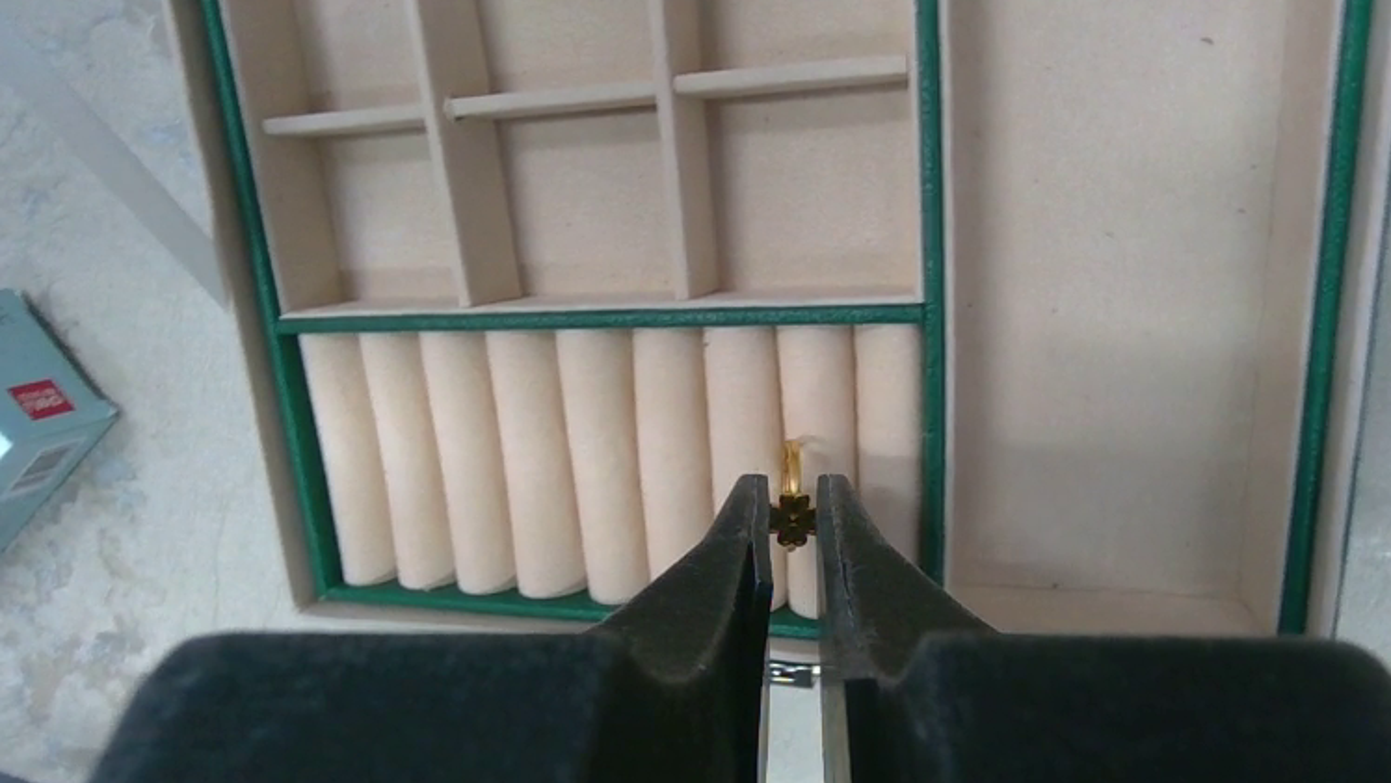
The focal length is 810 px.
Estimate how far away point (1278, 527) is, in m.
0.14
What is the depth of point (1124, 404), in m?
0.16
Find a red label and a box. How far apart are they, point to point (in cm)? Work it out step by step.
Red label: at (41, 397), depth ≈ 25.6 cm
Box: at (982, 181), depth ≈ 15.5 cm
Offset in the image plane ≈ 28.2 cm
Depth offset = 25.6 - 15.5 = 10.1 cm
Straight-line distance = √(offset in the image plane² + depth offset²) = √(28.2² + 10.1²) = 30.0 cm
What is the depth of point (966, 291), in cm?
16.0
